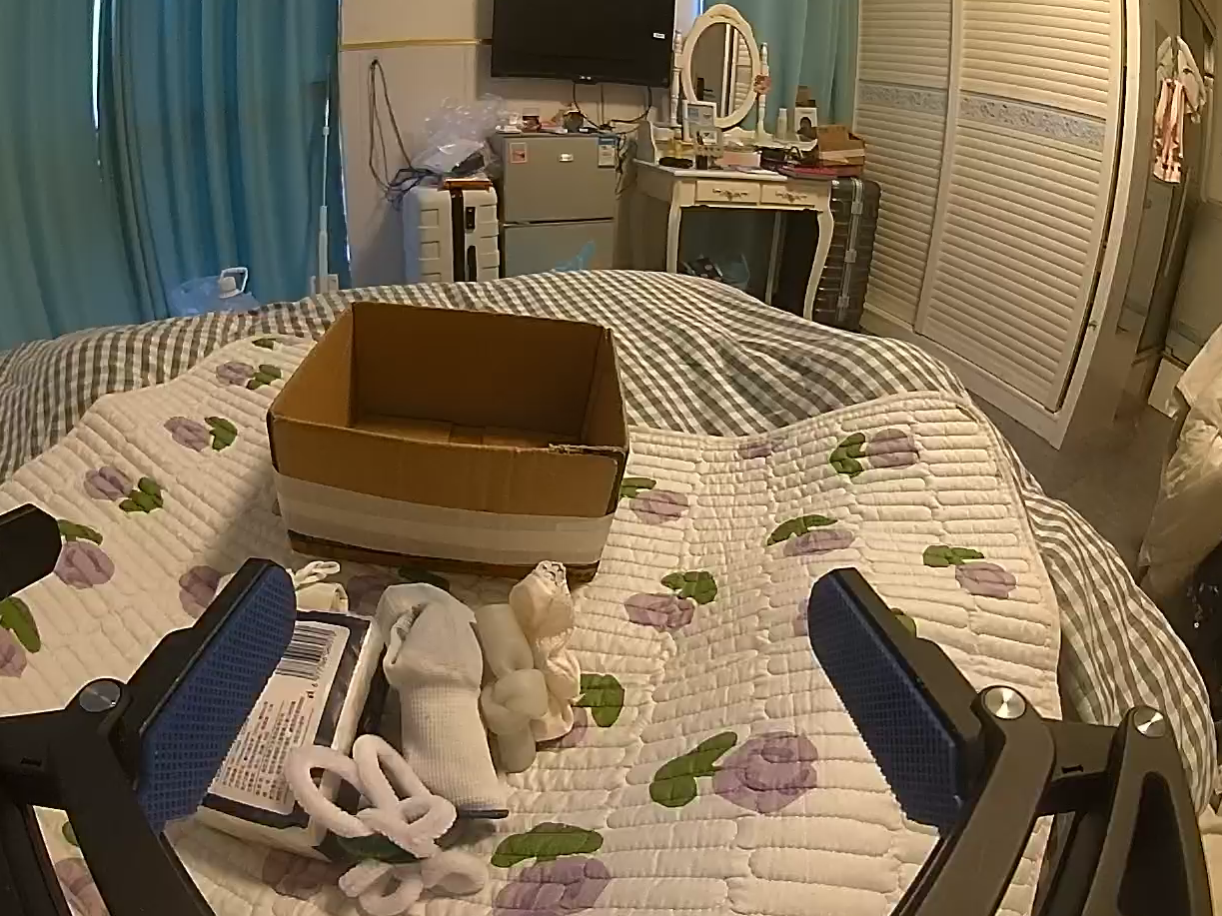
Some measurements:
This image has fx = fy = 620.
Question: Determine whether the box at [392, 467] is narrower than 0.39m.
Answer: Yep.

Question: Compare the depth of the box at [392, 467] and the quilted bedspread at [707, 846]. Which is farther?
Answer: box

